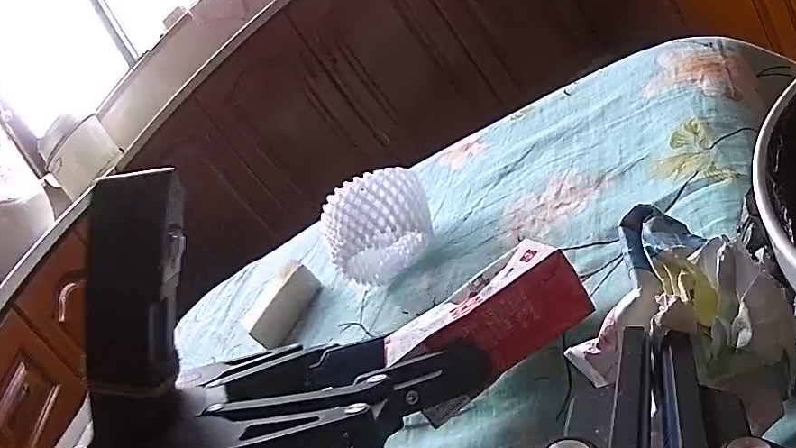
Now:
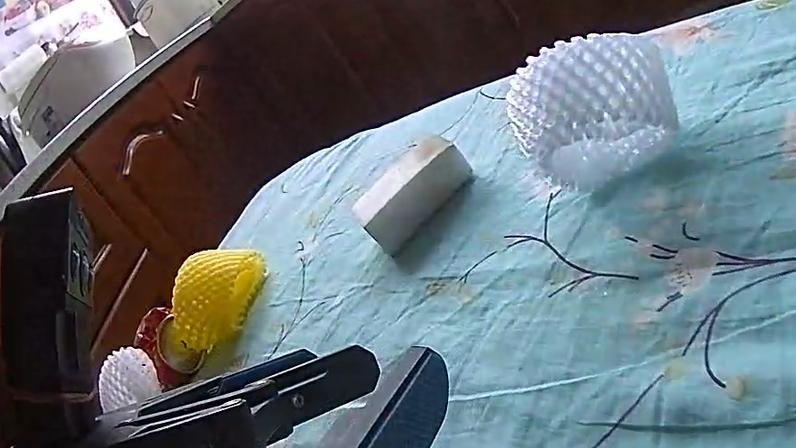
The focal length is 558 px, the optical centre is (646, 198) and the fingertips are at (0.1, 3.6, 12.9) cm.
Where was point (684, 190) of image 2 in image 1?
[438, 274]
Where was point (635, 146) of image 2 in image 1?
[406, 248]
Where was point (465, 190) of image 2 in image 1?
[317, 298]
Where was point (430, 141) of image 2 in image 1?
[288, 265]
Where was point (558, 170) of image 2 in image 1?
[357, 274]
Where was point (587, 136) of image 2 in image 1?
[368, 247]
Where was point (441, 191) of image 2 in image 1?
[300, 301]
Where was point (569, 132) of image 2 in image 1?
[355, 246]
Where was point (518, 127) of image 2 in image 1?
[329, 247]
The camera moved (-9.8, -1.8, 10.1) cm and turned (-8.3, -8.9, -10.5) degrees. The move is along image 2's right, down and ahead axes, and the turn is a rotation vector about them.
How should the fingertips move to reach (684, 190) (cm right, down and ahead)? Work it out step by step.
In image 1: (438, 274)
Lens distortion: too large to triangulate
Depth ≈ 25.3 cm
Right of the camera = (x - centre x) × depth / focal length = (684 - 646) × 25.3 / 558 = 1.7 cm
Down from the camera = (y - centre y) × depth / focal length = (190 - 198) × 25.3 / 558 = -0.4 cm
From the fingertips = (right, down, depth) - fingertips = (1.7, -0.4, 25.3) - (0.1, 3.6, 12.9) = (1.6, -4.0, 12.4) cm
Between the fingers? no
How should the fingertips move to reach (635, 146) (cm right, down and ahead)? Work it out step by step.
In image 1: (406, 248)
Lens distortion: too large to triangulate
Depth ≈ 25.9 cm
Right of the camera = (x - centre x) × depth / focal length = (635 - 646) × 25.9 / 558 = -0.5 cm
Down from the camera = (y - centre y) × depth / focal length = (146 - 198) × 25.9 / 558 = -2.4 cm
From the fingertips = (right, down, depth) - fingertips = (-0.5, -2.4, 25.9) - (0.1, 3.6, 12.9) = (-0.6, -6.0, 13.0) cm
Between the fingers? no
